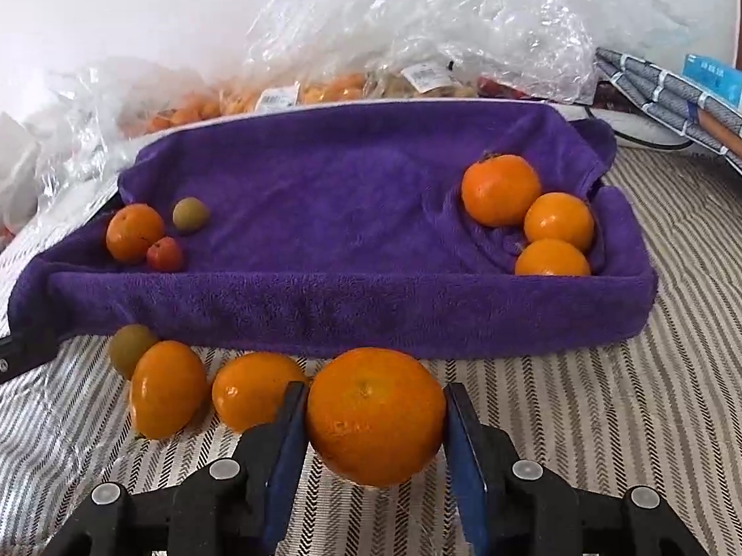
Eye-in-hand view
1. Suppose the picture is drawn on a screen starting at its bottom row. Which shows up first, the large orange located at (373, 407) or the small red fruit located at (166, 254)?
The large orange
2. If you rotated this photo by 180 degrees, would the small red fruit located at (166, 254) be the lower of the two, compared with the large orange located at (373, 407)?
Yes
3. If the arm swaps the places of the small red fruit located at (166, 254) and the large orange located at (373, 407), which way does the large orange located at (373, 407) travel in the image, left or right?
Left
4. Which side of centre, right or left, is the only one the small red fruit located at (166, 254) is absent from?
Right
